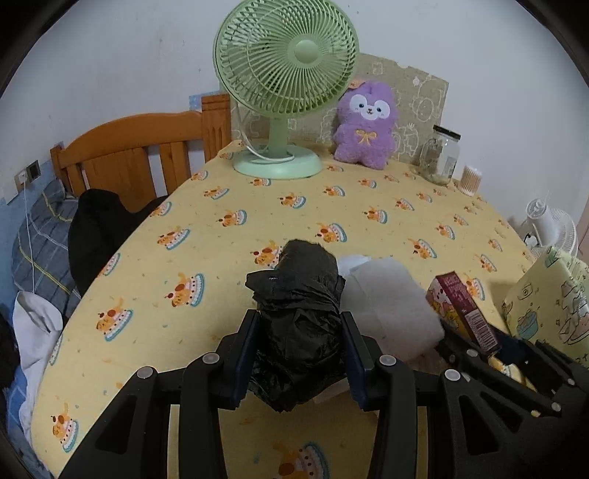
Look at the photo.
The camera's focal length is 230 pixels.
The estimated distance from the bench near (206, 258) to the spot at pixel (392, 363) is 19.0 centimeters.
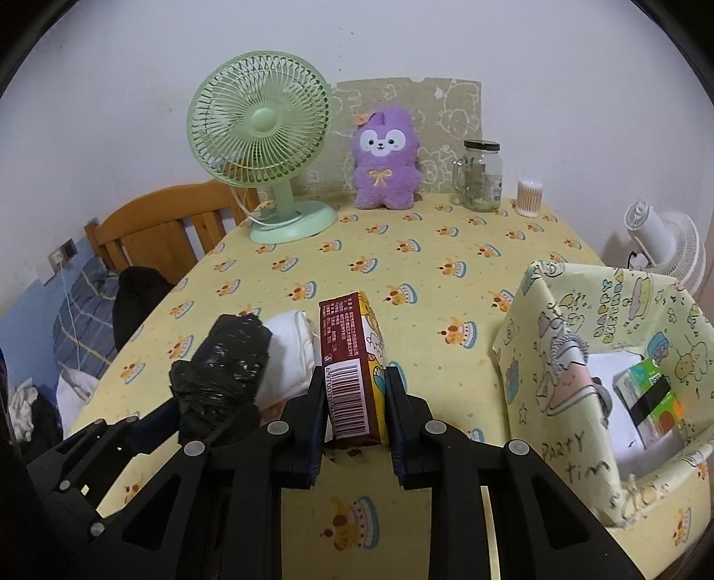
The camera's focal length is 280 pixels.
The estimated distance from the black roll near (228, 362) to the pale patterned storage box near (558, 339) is 17.0 centimeters.
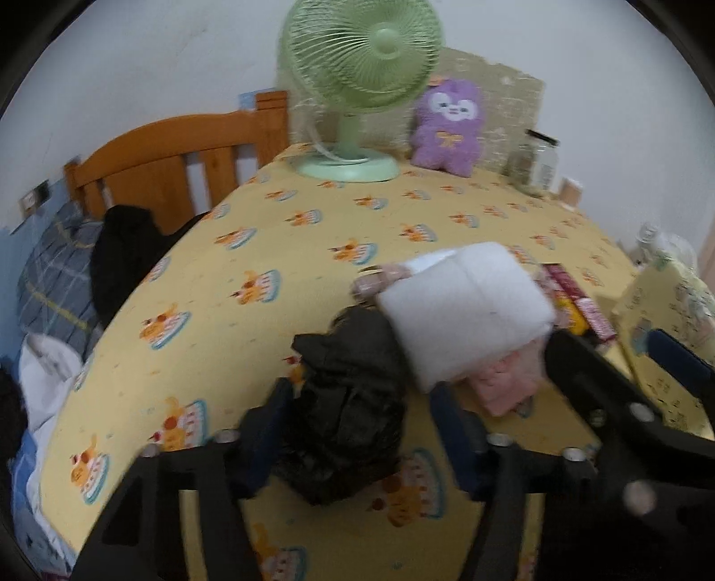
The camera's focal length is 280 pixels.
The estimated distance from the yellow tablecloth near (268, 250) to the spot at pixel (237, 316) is 7.9 centimeters.
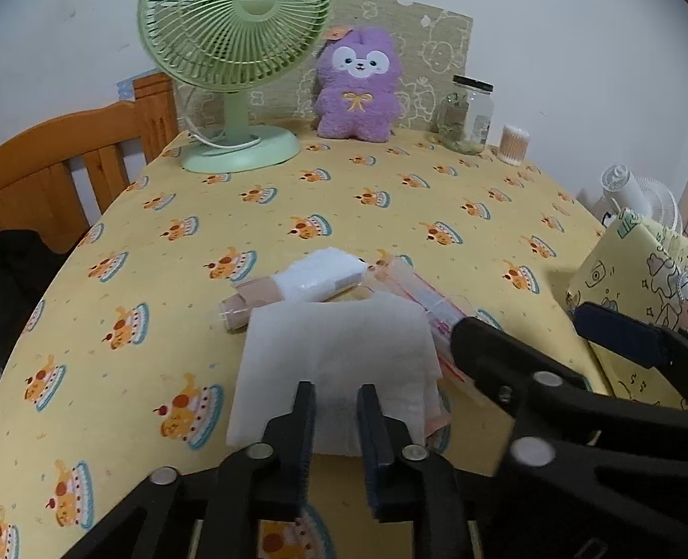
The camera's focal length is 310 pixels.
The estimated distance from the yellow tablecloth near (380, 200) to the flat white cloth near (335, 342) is 21.8 centimeters.
